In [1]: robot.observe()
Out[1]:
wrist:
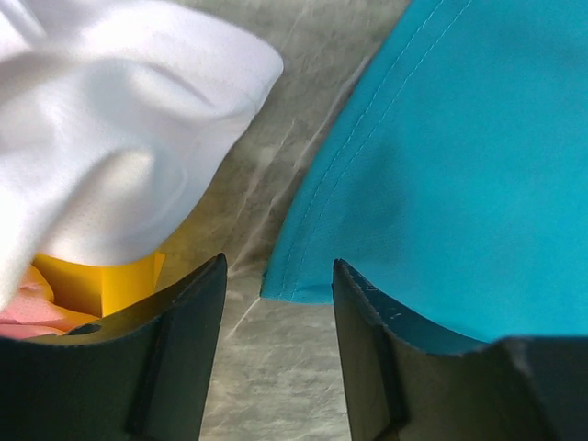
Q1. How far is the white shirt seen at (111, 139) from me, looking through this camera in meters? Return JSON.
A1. {"result_m": 0.078}

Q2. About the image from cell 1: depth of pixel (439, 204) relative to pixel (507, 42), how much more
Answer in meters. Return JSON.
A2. {"result_m": 0.032}

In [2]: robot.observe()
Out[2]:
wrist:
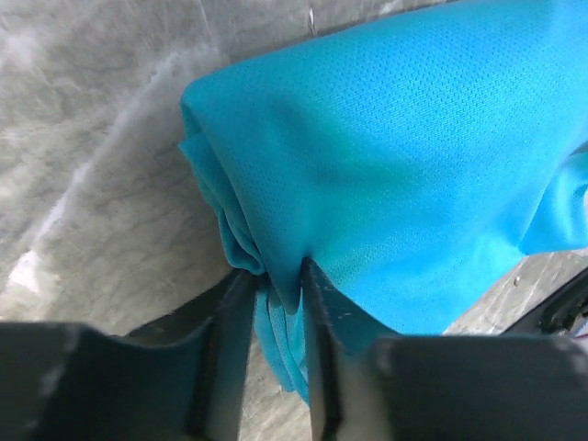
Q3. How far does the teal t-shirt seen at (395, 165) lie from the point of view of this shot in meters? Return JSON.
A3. {"result_m": 0.117}

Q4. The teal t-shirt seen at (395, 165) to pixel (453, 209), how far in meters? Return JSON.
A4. {"result_m": 0.040}

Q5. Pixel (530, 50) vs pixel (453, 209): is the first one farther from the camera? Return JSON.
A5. {"result": false}

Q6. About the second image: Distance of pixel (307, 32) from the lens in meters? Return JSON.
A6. {"result_m": 0.120}

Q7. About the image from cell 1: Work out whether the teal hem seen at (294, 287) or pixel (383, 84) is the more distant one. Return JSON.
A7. {"result": "teal hem seen at (294, 287)"}

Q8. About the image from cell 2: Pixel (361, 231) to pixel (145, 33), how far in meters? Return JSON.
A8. {"result_m": 0.095}

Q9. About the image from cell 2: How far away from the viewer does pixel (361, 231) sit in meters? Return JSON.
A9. {"result_m": 0.137}

